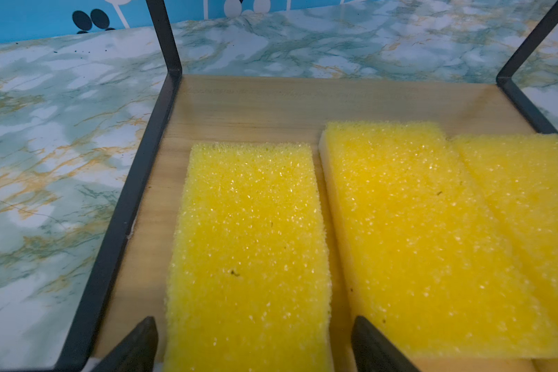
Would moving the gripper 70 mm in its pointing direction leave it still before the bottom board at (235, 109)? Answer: yes
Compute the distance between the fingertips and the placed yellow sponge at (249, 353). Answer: around 12 mm
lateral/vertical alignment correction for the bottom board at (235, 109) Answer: left: 12 mm, then up: 60 mm
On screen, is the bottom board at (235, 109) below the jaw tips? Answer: no
